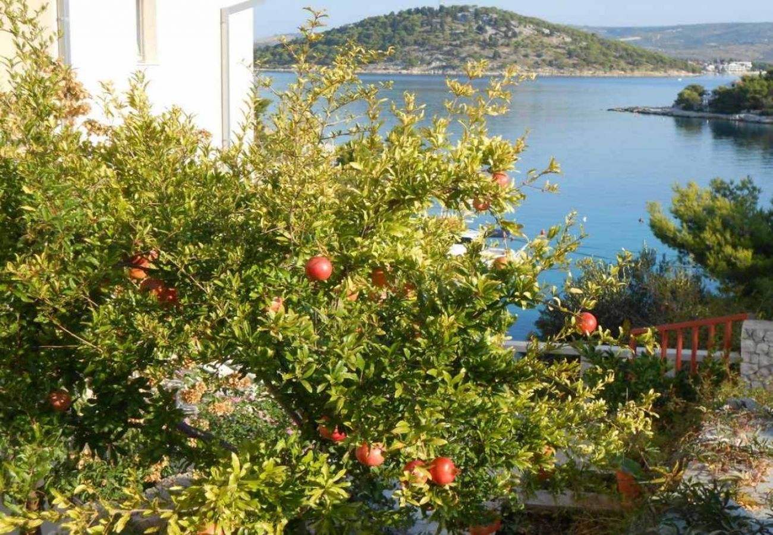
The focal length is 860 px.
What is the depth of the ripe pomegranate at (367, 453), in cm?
251.6
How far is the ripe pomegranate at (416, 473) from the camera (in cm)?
254.9
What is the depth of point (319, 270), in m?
2.498
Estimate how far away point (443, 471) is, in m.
2.605
